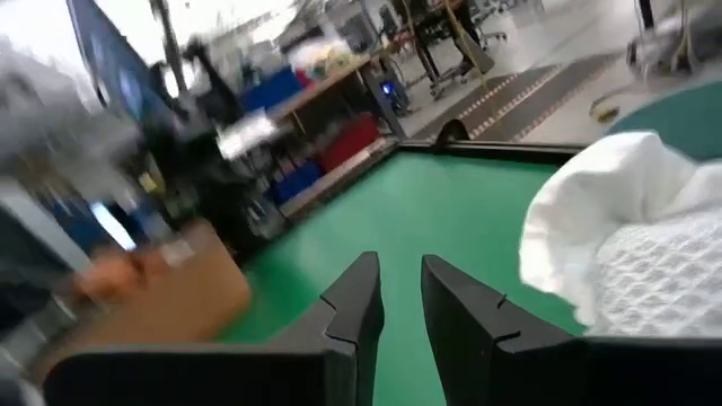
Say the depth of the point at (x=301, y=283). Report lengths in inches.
Roughly 20.1 inches.
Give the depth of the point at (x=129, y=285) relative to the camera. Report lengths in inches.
Roughly 17.4 inches.
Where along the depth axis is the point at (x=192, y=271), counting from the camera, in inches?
Roughly 18.4 inches.
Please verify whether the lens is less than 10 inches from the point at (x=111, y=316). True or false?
False.
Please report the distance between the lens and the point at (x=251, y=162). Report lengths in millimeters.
Roughly 549 millimeters.
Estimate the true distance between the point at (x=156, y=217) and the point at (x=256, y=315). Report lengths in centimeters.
Roughly 18.5 centimeters.
